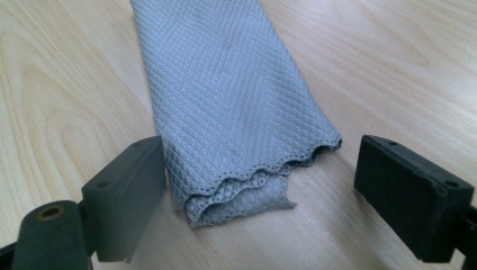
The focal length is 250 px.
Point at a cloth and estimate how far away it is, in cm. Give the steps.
Pixel: (225, 96)
Endpoints: (154, 117), (303, 82)
Span in the image = sqrt((303 - 154)^2 + (117 - 82)^2) = 153 px
Actual span ≈ 7.1 cm
Distance = focal length * actual span / span in the image = 250 * 7.1 / 153 = 11.6 cm
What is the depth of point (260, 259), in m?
0.089
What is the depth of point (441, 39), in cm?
14.2
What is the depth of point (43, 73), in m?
0.134
